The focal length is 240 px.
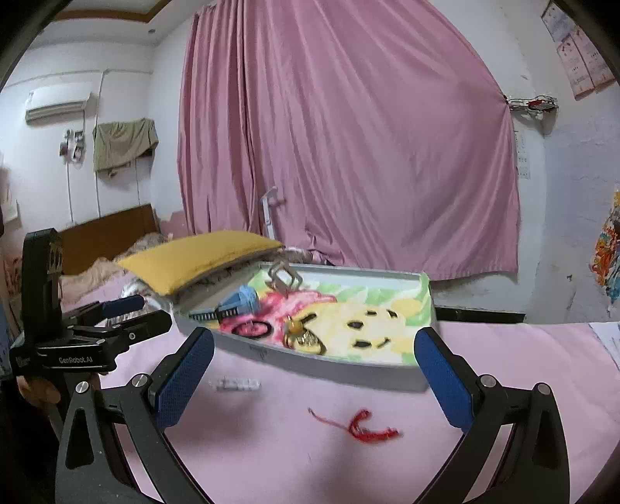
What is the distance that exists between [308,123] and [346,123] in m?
0.240

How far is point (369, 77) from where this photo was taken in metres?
1.016

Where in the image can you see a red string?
(370,437)

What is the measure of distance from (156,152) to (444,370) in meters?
2.909

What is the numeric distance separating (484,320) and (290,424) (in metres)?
1.534

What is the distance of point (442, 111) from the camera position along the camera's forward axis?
2.995 ft

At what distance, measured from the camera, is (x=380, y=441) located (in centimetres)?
15.2

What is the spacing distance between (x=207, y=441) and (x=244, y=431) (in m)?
0.038

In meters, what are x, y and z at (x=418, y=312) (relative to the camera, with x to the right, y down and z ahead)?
(0.157, 0.075, 0.322)

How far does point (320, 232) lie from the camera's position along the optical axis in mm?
1501

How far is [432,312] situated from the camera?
282 mm

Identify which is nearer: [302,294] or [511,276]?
[302,294]

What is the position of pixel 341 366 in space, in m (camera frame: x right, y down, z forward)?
(0.028, 0.100, 0.210)

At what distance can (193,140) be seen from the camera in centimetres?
161.3

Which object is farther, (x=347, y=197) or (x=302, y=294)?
(x=347, y=197)

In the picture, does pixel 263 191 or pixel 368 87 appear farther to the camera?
pixel 263 191

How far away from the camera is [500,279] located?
108.1cm

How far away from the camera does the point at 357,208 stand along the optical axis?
134.0 cm
